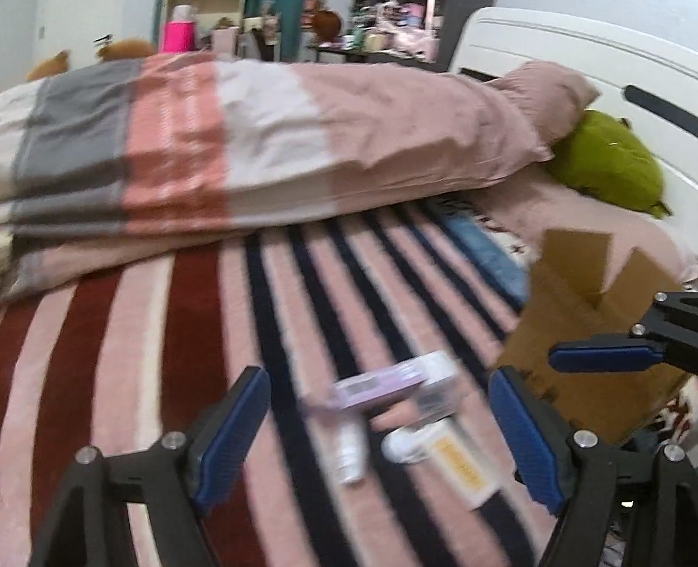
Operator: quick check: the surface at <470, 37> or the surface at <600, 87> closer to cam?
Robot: the surface at <600, 87>
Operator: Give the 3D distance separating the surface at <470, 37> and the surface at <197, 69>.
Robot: about 1.241 m
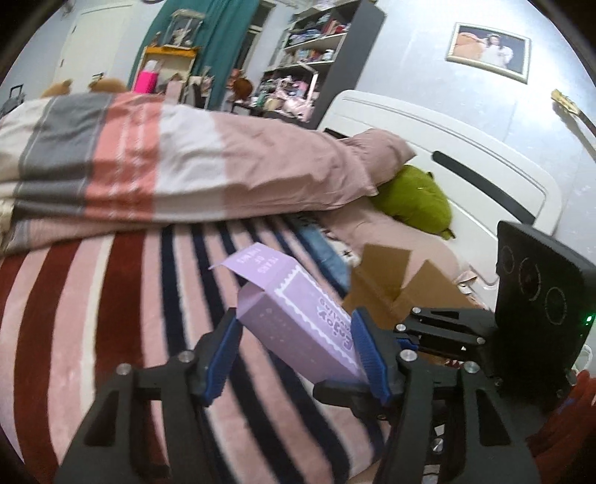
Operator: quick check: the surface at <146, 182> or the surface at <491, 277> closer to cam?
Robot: the surface at <146, 182>
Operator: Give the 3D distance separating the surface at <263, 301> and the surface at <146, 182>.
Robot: about 0.430 m
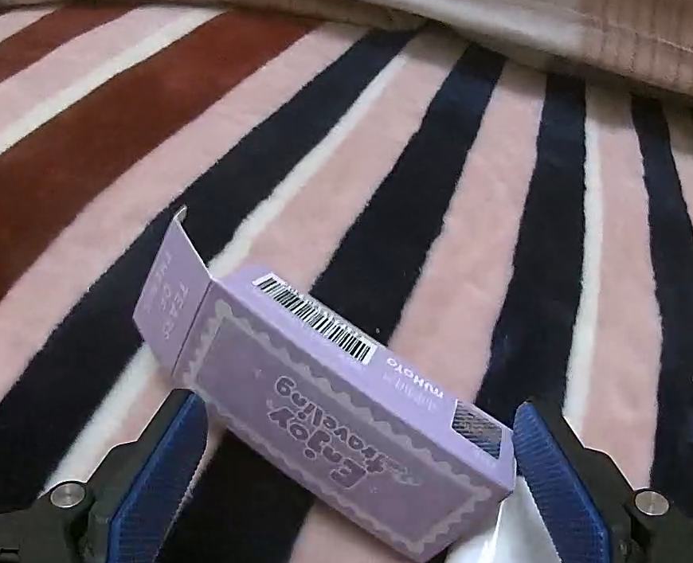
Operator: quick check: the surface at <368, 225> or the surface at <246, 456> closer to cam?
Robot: the surface at <246, 456>
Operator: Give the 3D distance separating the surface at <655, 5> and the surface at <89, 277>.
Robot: about 0.355 m
